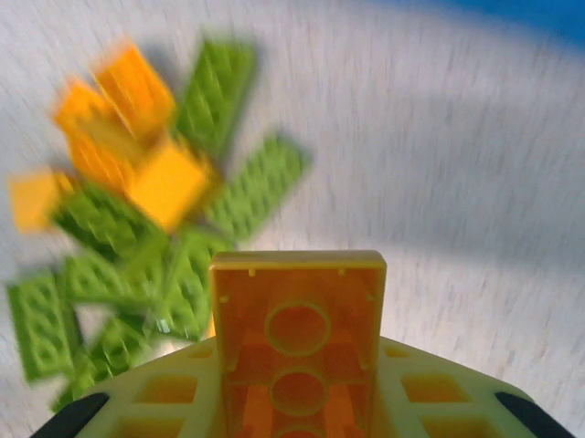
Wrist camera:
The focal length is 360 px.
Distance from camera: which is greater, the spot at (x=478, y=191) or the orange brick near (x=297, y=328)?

The spot at (x=478, y=191)

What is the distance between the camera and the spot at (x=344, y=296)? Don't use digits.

Sixty-six millimetres

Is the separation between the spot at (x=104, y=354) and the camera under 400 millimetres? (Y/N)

Y

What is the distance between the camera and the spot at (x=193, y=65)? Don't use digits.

Two hundred five millimetres

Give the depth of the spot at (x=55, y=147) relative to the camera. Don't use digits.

Two hundred thirty-four millimetres

